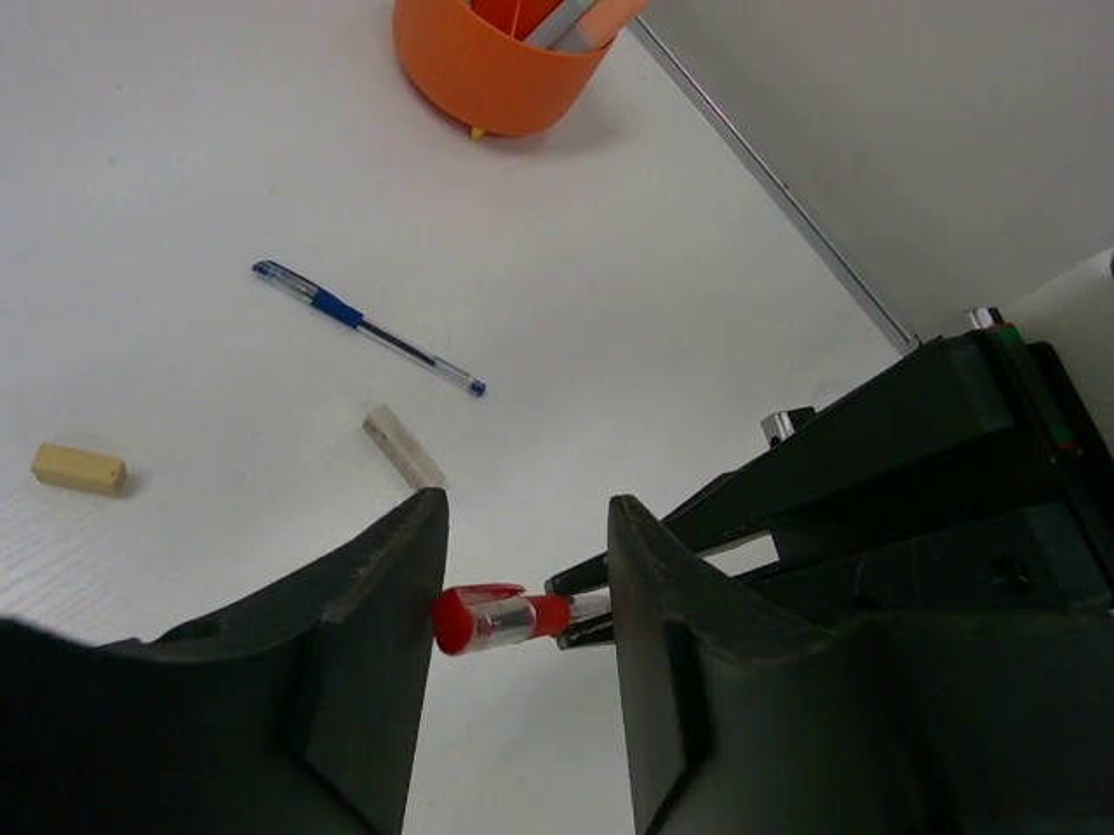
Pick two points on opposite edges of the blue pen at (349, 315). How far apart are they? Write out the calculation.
Actual size ≈ 14.8 cm
Edges: (256, 264), (485, 389)
Size in the image = √((485 - 256)² + (389 - 264)²) = 261 px
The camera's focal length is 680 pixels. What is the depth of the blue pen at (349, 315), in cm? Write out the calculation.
Distance = focal length · actual size / size in the image = 680 · 14.8 / 261 = 38.6 cm
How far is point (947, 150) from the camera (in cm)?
64.5
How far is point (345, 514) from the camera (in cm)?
35.9
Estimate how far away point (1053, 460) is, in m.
0.131
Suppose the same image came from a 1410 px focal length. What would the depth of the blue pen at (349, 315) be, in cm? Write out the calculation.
Distance = focal length · actual size / size in the image = 1410 · 14.8 / 261 = 80.0 cm
